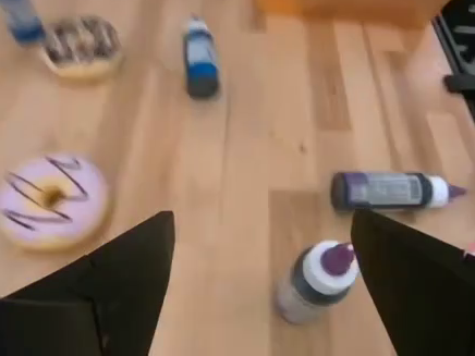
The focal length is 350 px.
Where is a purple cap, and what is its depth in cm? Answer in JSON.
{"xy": [338, 256], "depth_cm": 18.6}
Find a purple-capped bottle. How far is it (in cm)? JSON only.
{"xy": [362, 191], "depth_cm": 29.4}
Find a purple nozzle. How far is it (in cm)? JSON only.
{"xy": [457, 192], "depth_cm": 31.5}
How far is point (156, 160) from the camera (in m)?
0.33
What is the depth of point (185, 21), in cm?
44.8
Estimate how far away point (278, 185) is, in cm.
32.9
